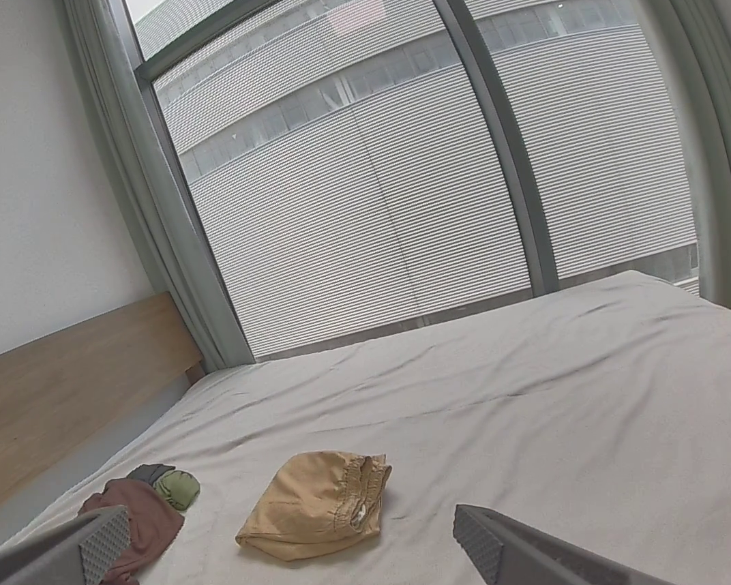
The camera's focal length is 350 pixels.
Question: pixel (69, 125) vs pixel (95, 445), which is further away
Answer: Pixel (69, 125).

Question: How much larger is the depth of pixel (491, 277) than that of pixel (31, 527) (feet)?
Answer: Roughly 3.3 feet.

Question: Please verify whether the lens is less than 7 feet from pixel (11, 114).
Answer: Yes.

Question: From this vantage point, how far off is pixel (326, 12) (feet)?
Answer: Roughly 4.5 feet.

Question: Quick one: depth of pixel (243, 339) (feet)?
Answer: Roughly 5.3 feet.

